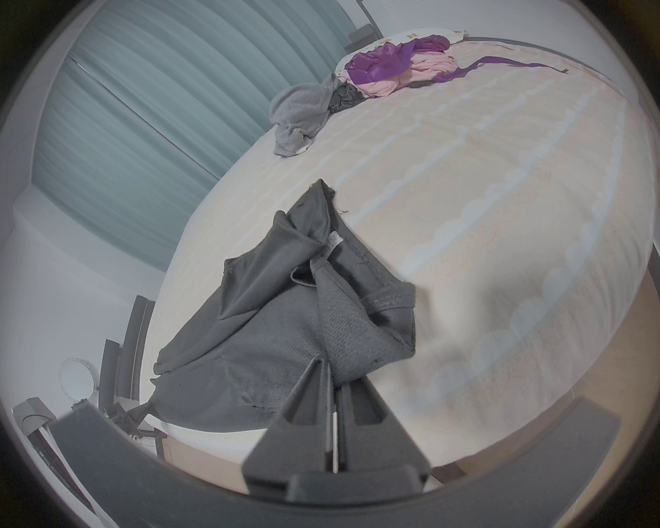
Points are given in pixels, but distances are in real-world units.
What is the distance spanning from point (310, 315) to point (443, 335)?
0.09 m

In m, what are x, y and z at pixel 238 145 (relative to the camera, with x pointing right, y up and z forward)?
(-0.774, 1.000, 1.236)

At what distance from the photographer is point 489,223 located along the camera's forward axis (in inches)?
3.90

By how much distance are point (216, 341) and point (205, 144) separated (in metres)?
1.70

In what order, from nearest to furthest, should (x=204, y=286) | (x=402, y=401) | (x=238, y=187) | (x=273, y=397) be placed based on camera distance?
(x=402, y=401)
(x=273, y=397)
(x=204, y=286)
(x=238, y=187)

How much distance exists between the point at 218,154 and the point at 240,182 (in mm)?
1117

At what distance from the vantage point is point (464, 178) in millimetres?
123

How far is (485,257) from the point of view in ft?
0.31

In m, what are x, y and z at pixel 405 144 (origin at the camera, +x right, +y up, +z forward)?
(0.093, 0.144, 0.182)

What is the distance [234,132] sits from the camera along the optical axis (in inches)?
45.19

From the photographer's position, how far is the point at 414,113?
20.2 centimetres

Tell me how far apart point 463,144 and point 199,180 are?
1922 mm

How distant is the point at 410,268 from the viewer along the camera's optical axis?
0.401 feet

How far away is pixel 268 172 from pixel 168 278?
0.78 m

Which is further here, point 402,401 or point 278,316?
point 278,316

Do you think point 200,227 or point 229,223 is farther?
point 200,227

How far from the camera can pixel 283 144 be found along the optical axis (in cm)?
34.2

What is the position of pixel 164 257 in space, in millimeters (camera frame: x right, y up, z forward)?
(-2193, 81, 1843)

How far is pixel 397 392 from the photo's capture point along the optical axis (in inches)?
3.55

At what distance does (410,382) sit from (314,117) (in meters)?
0.52

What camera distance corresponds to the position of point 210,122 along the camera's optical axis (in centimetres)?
101.8

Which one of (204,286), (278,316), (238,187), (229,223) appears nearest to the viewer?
(278,316)

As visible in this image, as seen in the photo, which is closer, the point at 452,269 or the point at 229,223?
the point at 452,269
